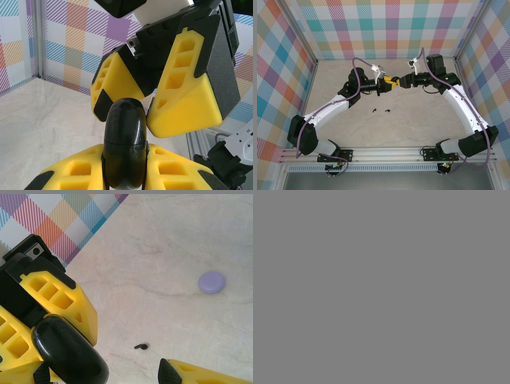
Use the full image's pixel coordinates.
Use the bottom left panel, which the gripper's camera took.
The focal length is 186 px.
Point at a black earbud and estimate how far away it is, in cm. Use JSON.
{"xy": [141, 346], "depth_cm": 41.7}
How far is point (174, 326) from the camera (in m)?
0.40
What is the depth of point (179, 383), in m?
0.07
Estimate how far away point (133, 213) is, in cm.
66.7
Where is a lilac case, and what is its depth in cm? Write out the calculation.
Position in the image: (211, 282)
Opposite edges: (211, 270), (211, 293)
Size in pixels = 293 - 270 = 23 px
Real size ~ 5.0 cm
Distance from the camera = focal length * real size / size in pixels = 186 * 5.0 / 23 = 40.4 cm
